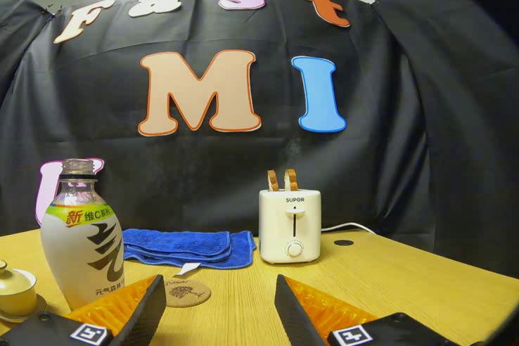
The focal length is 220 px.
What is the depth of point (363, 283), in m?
0.32
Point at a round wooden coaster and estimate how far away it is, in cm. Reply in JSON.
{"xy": [186, 292], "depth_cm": 33.1}
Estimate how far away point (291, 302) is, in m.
0.11
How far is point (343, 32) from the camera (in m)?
0.69
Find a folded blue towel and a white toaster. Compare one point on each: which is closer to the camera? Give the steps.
Folded blue towel: at (186, 245), depth ≈ 52.3 cm
White toaster: at (291, 223), depth ≈ 46.1 cm
Depths: 46.1 < 52.3
Closer: white toaster
